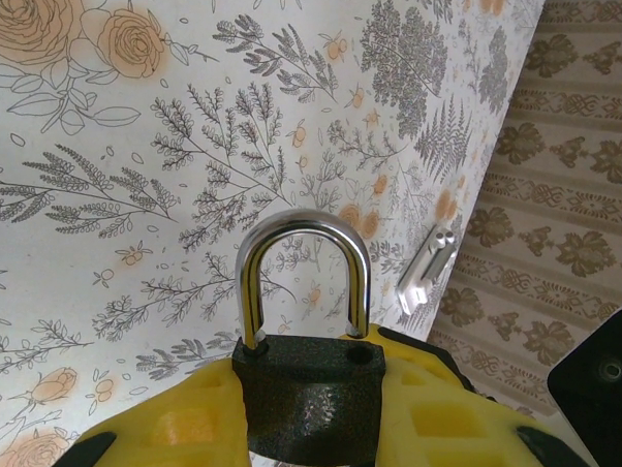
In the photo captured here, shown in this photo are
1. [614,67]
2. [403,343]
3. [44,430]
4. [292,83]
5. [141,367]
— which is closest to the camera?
[403,343]

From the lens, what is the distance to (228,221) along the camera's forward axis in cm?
24.4

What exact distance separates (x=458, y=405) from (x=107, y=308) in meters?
0.18

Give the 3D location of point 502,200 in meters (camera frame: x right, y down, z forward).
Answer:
(0.311, -0.053, 0.653)

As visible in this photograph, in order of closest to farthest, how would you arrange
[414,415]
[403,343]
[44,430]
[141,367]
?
[414,415] < [403,343] < [44,430] < [141,367]

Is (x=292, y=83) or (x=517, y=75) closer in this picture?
(x=292, y=83)

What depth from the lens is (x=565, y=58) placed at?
2.043 feet

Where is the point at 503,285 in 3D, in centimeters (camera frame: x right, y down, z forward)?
(30.7, 8.3, 63.9)

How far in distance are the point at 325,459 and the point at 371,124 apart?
0.948 ft

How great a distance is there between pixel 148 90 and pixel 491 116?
505mm

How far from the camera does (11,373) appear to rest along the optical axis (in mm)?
172

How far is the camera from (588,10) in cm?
61.2

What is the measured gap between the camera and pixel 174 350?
0.24 meters

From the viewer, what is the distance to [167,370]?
241 millimetres

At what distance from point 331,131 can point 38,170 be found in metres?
0.19

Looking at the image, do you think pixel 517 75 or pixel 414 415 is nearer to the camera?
pixel 414 415

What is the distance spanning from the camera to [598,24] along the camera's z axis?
1.975 feet

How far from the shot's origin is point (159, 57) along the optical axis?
18.1 cm

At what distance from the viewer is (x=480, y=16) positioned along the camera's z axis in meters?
0.43

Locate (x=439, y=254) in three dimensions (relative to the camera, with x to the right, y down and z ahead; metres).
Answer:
(0.162, 0.027, 0.509)

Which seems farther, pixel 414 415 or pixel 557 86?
pixel 557 86

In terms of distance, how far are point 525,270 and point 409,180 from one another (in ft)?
1.07

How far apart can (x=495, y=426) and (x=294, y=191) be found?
0.23m
